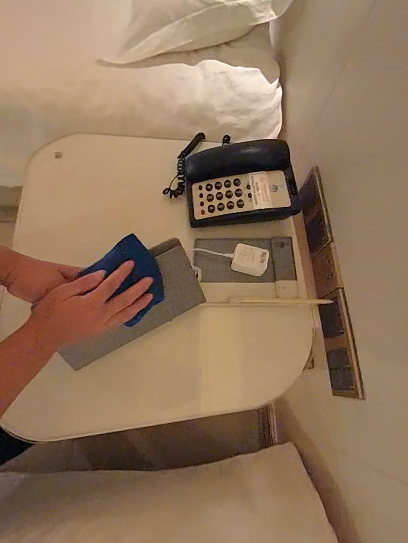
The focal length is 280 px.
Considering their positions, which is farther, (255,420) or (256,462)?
(255,420)

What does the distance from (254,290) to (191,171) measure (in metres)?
0.27

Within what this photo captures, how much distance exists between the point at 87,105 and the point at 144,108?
14.6cm

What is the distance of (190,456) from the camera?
859 millimetres

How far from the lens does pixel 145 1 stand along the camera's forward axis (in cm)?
141.7

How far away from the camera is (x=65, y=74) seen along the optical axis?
71.3 cm

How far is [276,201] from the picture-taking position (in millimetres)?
509

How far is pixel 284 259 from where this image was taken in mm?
525

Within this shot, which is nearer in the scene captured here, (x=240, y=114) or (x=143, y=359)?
(x=143, y=359)

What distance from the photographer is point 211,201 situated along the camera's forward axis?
0.54 metres

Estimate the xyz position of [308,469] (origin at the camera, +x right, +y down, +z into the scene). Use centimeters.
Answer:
(22.2, 42.2, 60.4)

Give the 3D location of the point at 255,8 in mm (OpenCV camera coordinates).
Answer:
(113, -583, 630)

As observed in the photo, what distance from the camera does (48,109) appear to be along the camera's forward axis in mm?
716

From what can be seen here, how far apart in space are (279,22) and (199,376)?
0.83 meters

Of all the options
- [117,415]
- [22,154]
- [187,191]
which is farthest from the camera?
[22,154]

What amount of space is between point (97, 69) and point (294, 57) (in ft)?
1.63

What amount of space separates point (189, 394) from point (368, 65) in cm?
80.4

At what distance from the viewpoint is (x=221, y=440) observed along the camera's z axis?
878mm

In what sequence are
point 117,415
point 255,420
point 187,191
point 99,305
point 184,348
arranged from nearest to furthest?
point 99,305, point 117,415, point 184,348, point 187,191, point 255,420

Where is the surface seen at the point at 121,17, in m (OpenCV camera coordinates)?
(-0.422, -1.299, 1.453)

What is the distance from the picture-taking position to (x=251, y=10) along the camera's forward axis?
0.63m

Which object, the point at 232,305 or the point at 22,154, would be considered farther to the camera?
the point at 22,154

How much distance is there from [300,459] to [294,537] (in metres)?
0.20
